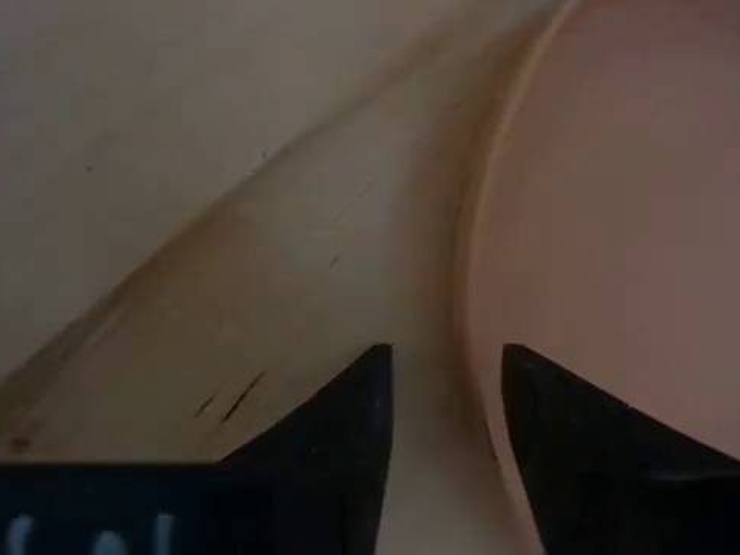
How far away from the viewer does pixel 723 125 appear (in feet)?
0.48

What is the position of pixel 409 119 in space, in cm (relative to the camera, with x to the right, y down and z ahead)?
(1.0, -3.8, 12.0)

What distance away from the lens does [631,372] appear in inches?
5.49

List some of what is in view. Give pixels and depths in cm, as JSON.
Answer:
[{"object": "tan plate", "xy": [682, 216], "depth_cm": 14.4}]

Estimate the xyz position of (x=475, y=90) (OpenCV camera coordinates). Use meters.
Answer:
(0.027, -0.047, 0.123)

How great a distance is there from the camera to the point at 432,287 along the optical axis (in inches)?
4.75

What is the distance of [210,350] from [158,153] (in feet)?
0.14

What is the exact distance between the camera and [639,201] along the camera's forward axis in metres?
0.14

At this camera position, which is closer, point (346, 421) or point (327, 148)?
point (346, 421)

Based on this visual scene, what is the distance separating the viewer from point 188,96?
0.339ft

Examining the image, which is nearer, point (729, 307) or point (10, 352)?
point (10, 352)

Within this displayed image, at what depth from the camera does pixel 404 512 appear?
0.13m

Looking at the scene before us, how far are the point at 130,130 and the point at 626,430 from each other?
101 millimetres

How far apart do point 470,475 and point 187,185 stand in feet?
0.32

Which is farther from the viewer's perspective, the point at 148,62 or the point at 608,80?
the point at 608,80

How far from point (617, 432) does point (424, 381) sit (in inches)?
2.39

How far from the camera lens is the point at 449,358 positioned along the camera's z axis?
0.12 meters

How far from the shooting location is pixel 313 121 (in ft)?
0.37
